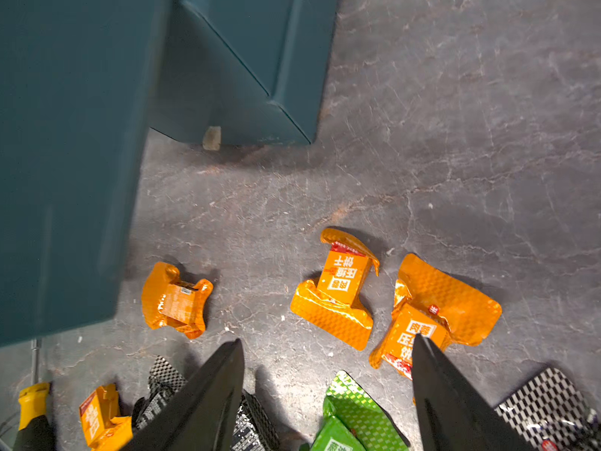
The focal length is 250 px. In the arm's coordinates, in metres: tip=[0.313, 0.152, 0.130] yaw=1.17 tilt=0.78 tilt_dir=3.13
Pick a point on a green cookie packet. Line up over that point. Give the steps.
Green cookie packet: at (357, 428)
Spot straight below the gripper: (377, 321)
Gap right in the image ≈ -0.017 m
Gap up in the image ≈ -0.069 m
Image right, in the arm's axes = (cos(yaw), sin(yaw)) = (cos(1.17), sin(1.17)) = (0.390, 0.921)
Image up, in the arm's axes = (-sin(yaw), cos(yaw)) = (-0.921, 0.390)
Move = gap right × image right + gap up × image up = -0.017 × (0.390, 0.921) + (-0.069) × (-0.921, 0.390) = (0.057, -0.043) m
Goal = tip + move = (0.313, 0.152) + (0.057, -0.043) = (0.370, 0.109) m
Length of the move = √(0.057² + (-0.043)²) = 0.071 m
Lined up already (within 0.02 m)? 0.071 ≥ 0.02, so no
